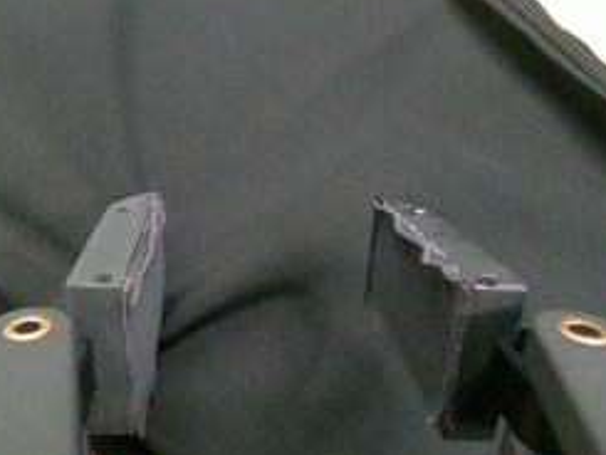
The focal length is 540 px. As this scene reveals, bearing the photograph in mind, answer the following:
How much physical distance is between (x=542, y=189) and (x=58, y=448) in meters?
0.172

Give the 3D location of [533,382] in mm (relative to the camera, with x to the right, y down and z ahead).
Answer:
(28, 19, 70)

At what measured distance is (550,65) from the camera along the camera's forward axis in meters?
0.206

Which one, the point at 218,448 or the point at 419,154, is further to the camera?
the point at 419,154

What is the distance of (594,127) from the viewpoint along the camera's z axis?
0.203m

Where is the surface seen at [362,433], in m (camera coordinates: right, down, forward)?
(0.015, 0.053, 0.140)

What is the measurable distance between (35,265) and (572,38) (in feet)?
0.690

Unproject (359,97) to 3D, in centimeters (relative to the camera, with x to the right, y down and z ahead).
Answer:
(1.7, -4.0, 17.0)

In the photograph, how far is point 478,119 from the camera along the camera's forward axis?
18.6 centimetres

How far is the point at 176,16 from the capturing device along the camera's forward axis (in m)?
0.154

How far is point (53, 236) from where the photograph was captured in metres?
0.119

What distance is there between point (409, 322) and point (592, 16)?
0.202 metres

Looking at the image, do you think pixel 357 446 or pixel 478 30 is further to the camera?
pixel 478 30

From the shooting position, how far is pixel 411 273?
0.303 feet

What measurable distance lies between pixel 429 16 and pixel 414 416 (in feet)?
0.437

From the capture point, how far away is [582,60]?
0.214 meters

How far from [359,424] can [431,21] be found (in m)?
0.136

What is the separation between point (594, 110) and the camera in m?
0.203

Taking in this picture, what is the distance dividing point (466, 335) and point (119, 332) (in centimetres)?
4.7

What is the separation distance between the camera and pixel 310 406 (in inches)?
5.43
